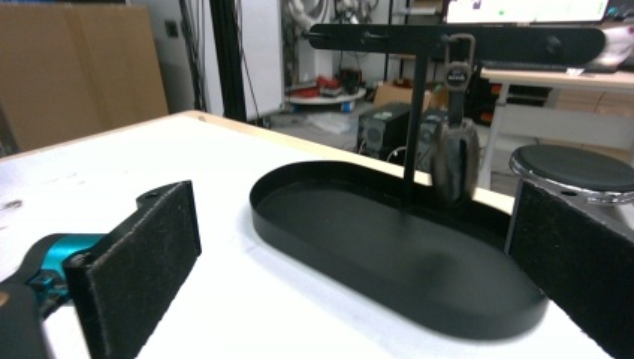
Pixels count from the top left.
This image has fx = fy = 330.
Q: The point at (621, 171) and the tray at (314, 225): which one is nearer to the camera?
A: tray at (314, 225)
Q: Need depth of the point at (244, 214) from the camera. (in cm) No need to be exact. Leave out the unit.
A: 37
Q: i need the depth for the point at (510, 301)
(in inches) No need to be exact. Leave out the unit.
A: 10
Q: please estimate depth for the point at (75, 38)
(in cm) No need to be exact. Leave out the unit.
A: 152
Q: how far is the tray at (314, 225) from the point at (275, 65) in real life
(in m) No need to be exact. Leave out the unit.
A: 2.51
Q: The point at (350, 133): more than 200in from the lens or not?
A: No
